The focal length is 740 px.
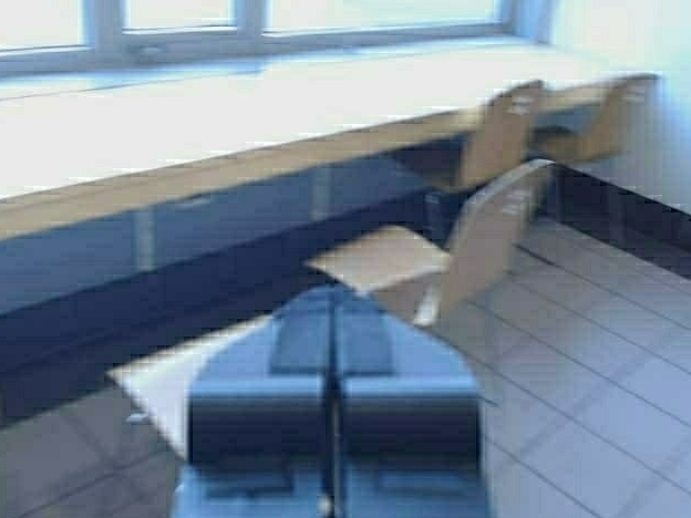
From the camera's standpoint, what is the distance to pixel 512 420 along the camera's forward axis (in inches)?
80.70

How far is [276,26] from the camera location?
2.325 m

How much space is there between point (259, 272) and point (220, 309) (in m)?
0.201

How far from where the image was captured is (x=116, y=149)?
159.1 centimetres

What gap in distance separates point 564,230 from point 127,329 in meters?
1.986

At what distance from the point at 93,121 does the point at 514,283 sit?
166.0 centimetres

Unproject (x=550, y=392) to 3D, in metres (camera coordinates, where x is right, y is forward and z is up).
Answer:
(0.613, 2.187, -0.399)

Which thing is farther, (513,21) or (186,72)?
(513,21)

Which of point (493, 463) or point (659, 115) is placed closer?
point (493, 463)

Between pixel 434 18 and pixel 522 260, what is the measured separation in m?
1.005

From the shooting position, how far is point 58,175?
1.437 m

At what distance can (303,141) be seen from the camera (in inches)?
70.77

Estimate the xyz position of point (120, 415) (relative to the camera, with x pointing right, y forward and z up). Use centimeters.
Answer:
(-57.6, 187.2, -40.1)

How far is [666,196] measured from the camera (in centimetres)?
318.1

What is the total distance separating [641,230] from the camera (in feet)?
10.794

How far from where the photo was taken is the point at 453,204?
2.898 meters

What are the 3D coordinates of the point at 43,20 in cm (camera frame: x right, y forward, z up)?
(-73.8, 181.7, 58.5)

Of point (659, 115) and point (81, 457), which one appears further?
point (659, 115)

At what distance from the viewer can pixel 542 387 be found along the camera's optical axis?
7.233ft

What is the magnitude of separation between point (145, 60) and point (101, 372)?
86.3cm

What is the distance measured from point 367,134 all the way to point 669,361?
129.1 cm
